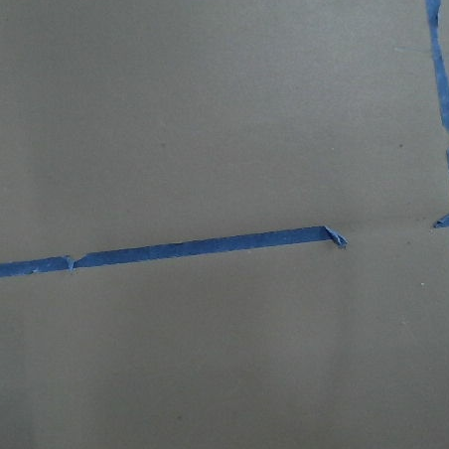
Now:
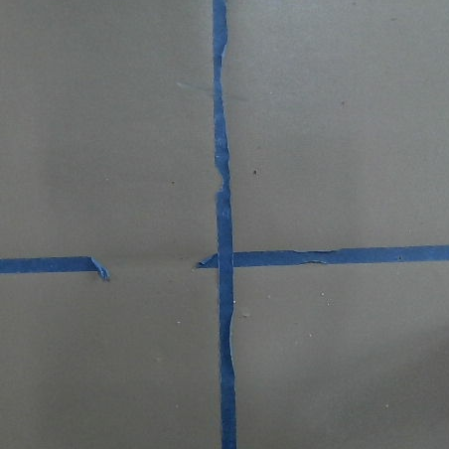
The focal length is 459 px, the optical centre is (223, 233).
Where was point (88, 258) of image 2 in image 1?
[322, 228]
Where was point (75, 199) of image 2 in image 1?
[303, 170]
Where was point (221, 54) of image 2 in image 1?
[436, 15]
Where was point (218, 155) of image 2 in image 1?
[444, 114]
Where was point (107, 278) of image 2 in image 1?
[343, 246]
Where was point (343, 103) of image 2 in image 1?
out of view
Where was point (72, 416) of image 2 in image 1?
[320, 387]
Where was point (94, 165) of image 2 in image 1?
[319, 136]
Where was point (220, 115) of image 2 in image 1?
[442, 74]
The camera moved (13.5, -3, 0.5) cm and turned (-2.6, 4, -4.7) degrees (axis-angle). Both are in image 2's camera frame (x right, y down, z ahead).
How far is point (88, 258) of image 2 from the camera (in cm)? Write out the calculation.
Same point in image 1: (322, 228)
Lens distortion: small
Corrected for the turn = (322, 228) rotated by (2.6, -4, 4.7) degrees = (290, 214)
Disparity in x = 290 - 88 = 202 px
Pixels from centre = 290 - 223 = 67 px
Depth = (focal length × move right - pixels from centre × move ahead) / disparity = (459 × 13.5 - 67 × 0.5) / 202 = (6196.5 - 33.5) / 202 = 6163 / 202 = 30.5 cm
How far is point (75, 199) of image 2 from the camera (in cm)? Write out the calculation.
Same point in image 1: (303, 170)
Lens distortion: small
Corrected for the turn = (303, 170) rotated by (2.6, -4, 4.7) degrees = (277, 155)
Disparity in x = 277 - 75 = 202 px
Pixels from centre = 277 - 223 = 54 px
Depth = (focal length × move right - pixels from centre × move ahead) / disparity = (459 × 13.5 - 54 × 0.5) / 202 = (6196.5 - 27) / 202 = 6169.5 / 202 = 30.5 cm
